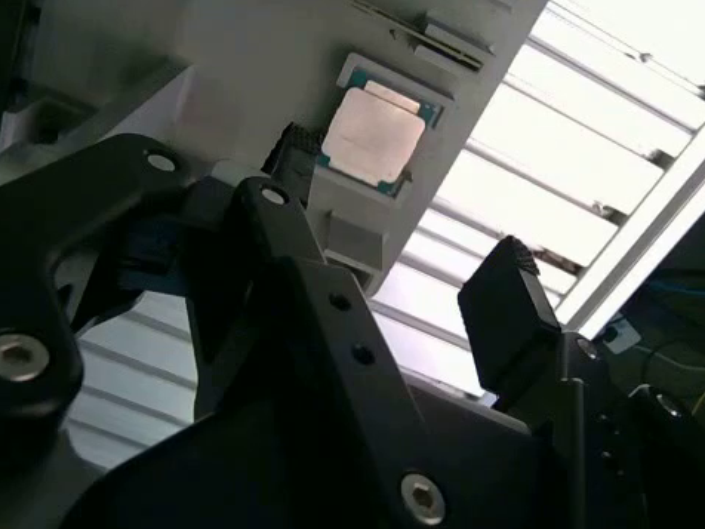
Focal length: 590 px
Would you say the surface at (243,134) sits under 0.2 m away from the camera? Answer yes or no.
no

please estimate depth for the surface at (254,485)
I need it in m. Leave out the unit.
0.069

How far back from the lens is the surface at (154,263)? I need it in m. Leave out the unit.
0.103

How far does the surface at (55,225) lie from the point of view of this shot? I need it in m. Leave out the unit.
0.082

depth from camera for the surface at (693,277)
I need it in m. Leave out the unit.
1.241

